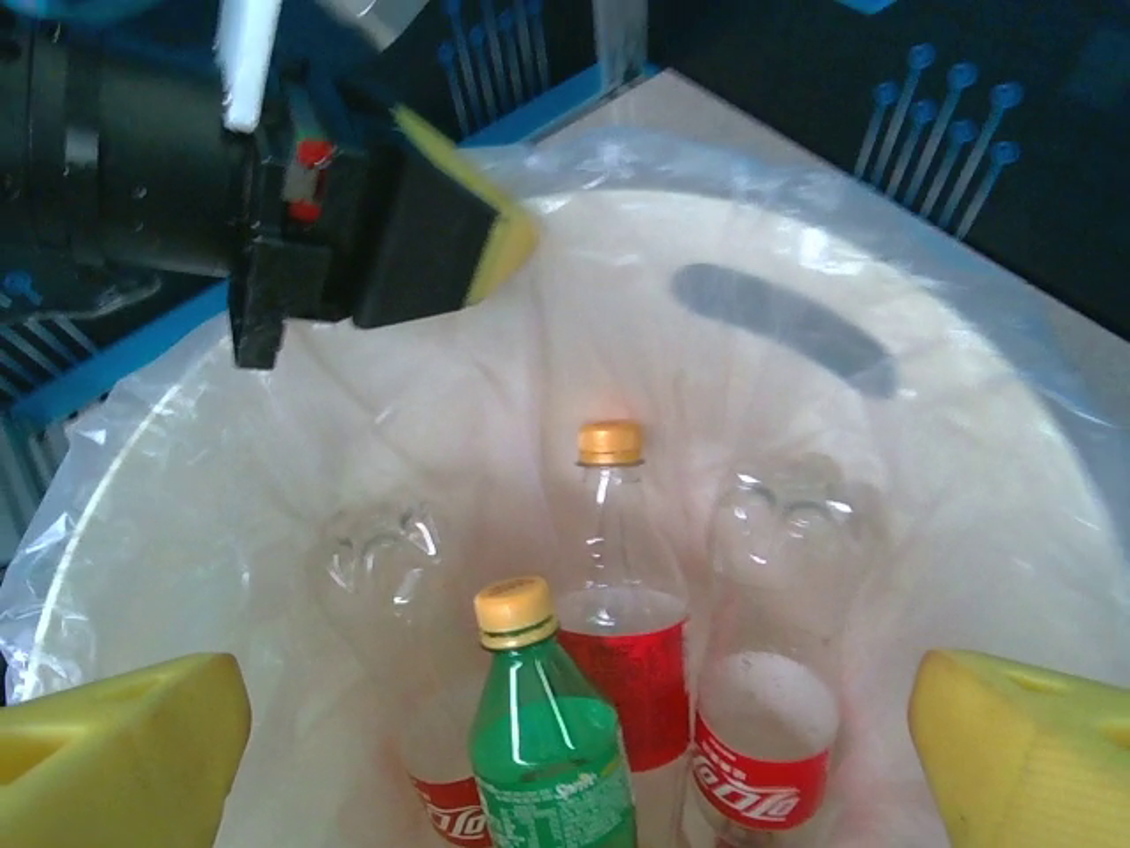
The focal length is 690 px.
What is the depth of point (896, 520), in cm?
23.6
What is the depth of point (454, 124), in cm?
73.3
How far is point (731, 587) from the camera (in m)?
0.278
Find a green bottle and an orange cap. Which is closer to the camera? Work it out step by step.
Green bottle: at (539, 742), depth ~ 25.9 cm
Orange cap: at (611, 444), depth ~ 32.4 cm
Comparison: 25.9 < 32.4
Answer: green bottle
